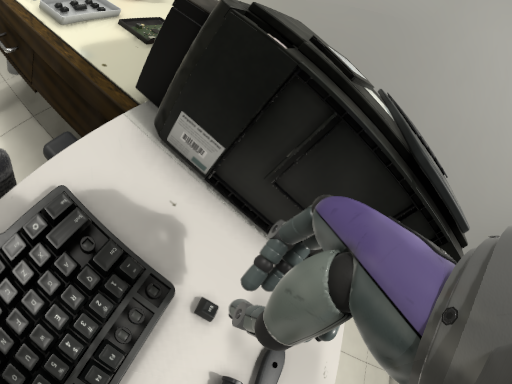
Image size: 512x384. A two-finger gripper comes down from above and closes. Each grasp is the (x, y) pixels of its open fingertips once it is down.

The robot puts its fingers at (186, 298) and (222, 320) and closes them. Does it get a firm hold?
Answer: Yes

